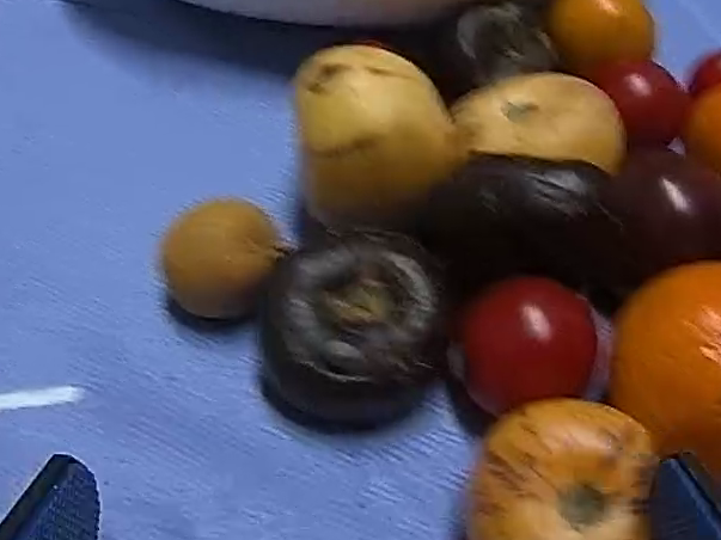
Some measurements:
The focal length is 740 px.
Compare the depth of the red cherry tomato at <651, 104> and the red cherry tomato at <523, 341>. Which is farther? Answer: red cherry tomato at <651, 104>
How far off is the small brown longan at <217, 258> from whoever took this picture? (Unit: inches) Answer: 6
